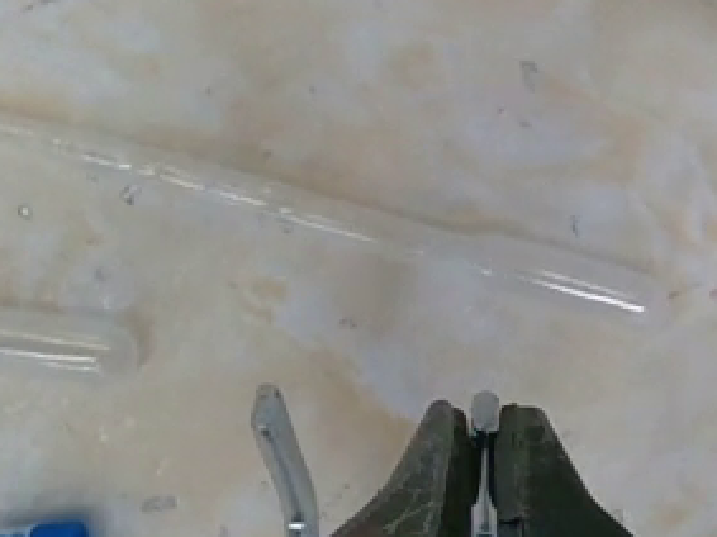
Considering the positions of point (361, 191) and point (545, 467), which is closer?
point (545, 467)

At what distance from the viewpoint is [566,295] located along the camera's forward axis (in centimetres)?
21.3

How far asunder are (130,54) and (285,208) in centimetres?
3.9

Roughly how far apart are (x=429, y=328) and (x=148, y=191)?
0.190 feet

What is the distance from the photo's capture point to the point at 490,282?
21.2cm

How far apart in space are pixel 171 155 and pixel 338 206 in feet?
0.10

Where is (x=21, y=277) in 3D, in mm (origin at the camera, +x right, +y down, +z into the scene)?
(-60, 2, 210)

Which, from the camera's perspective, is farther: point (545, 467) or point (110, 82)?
point (110, 82)

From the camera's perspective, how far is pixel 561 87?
21.0 centimetres

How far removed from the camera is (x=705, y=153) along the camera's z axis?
0.21 m

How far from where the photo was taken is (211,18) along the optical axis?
0.21 metres

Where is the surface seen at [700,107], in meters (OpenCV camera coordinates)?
(0.068, -0.032, 0.211)

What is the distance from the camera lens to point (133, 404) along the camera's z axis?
21.3 centimetres

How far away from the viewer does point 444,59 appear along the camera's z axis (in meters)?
0.21

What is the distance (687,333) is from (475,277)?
0.147 feet

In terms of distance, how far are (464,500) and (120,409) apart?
11.7 cm

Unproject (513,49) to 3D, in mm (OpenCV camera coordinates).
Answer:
(30, -42, 209)

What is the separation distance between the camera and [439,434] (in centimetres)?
12.7

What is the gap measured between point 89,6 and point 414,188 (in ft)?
0.22

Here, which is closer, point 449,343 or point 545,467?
point 545,467

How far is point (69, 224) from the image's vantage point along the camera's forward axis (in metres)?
0.21
